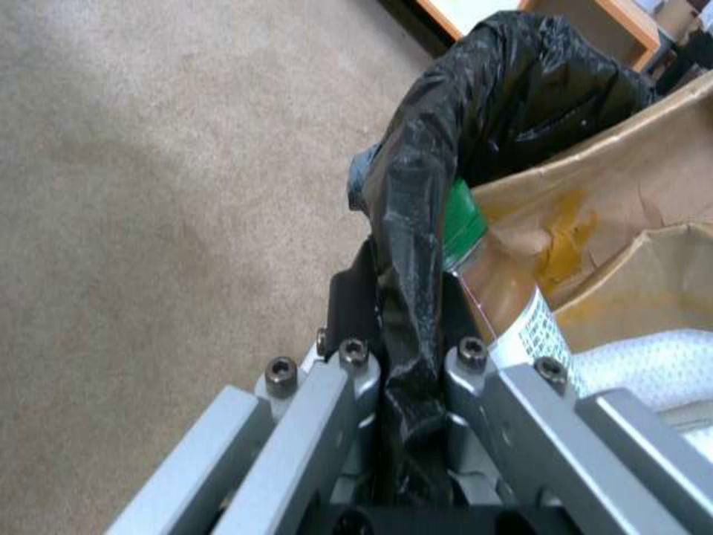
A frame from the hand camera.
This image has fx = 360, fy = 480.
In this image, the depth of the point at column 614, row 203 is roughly 147 mm.
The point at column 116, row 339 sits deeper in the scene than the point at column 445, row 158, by 343 mm.
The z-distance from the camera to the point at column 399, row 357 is 91 mm.
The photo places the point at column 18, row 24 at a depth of 609 mm.
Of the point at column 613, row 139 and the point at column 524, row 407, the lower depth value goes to the point at column 524, row 407.
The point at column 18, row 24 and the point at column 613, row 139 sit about 856 mm from each other.
